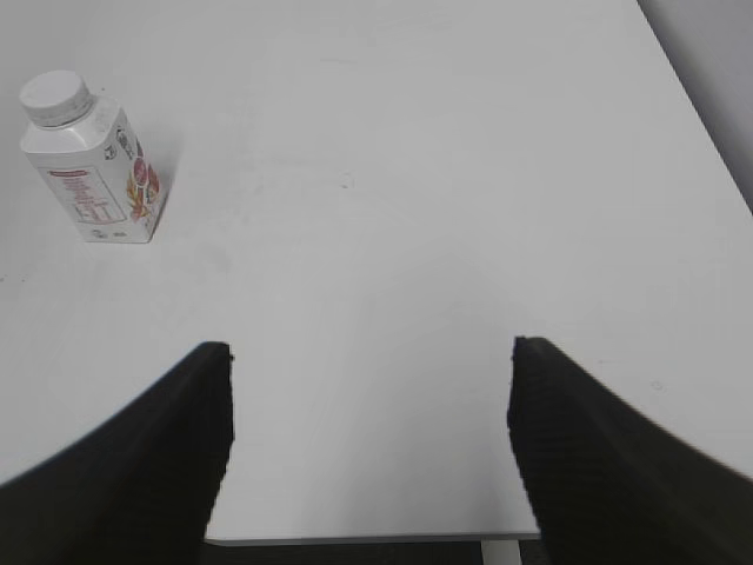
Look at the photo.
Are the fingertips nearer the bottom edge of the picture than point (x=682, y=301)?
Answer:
yes
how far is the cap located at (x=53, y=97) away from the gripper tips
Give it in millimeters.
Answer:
337
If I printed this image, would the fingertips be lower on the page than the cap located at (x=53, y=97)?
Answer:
yes
